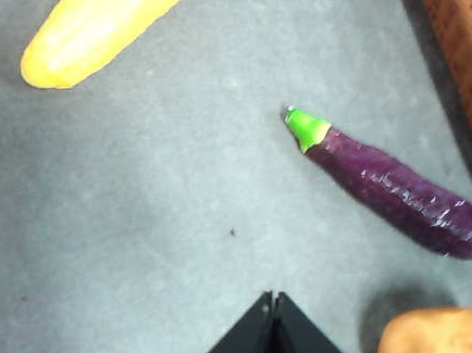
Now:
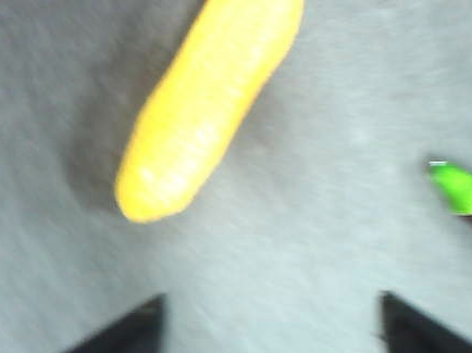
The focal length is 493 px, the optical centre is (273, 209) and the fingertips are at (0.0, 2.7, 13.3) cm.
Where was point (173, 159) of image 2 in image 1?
[76, 34]
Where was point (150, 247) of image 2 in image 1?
[41, 120]
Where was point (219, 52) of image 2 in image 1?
out of view
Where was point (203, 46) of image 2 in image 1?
out of view
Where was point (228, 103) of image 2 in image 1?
[129, 8]
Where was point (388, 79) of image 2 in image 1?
[259, 50]
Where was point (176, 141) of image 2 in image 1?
[82, 20]
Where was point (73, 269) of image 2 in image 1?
out of view
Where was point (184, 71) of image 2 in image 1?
out of view
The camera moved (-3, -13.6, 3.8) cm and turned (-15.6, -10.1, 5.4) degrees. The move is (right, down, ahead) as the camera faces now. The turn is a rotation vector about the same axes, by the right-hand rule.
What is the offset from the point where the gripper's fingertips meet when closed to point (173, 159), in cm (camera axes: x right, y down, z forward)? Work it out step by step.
Match in image 1: (76, 34)
Lens distortion: small
With the camera's turn undone = (76, 34) rotated by (15.6, 10.1, -5.4) degrees = (128, -103)
Disparity in y = -103 - 159 = -262 px
Pixels from centre = -103 - 209 = -312 px
Depth = (focal length * move down - pixels from centre * move ahead) / disparity = (493 * (-13.6) - (-312) * 3.8) / (-262) = (-6704.8 - (-1185.6)) / (-262) = -5519.2 / (-262) = 21.1 cm
Right of the camera = (x - centre x) * depth / focal length = (173 - 273) * 21.1 / 493 = -4.3 cm
Down from the camera = (y - centre y) * depth / focal length = (159 - 209) * 21.1 / 493 = -2.1 cm
From the fingertips = (right, down, depth) - fingertips = (-4.3, -2.1, 21.1) - (0.0, 2.7, 13.3) = (-4.3, -4.8, 7.8) cm
Between the fingers? no
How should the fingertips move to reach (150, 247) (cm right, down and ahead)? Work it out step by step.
Match in image 1: (41, 120)
Lens distortion: small
With the camera's turn undone = (41, 120) rotated by (15.6, 10.1, -5.4) degrees = (112, 1)
Disparity in y = 1 - 247 = -246 px
Pixels from centre = 1 - 209 = -208 px
Depth = (focal length * move down - pixels from centre * move ahead) / disparity = (493 * (-13.6) - (-208) * 3.8) / (-246) = (-6704.8 - (-790.4)) / (-246) = -5914.4 / (-246) = 24.0 cm
Right of the camera = (x - centre x) * depth / focal length = (150 - 273) * 24.0 / 493 = -6.0 cm
Down from the camera = (y - centre y) * depth / focal length = (247 - 209) * 24.0 / 493 = 1.8 cm
From the fingertips = (right, down, depth) - fingertips = (-6.0, 1.8, 24.0) - (0.0, 2.7, 13.3) = (-6.0, -0.9, 10.7) cm
Between the fingers? no
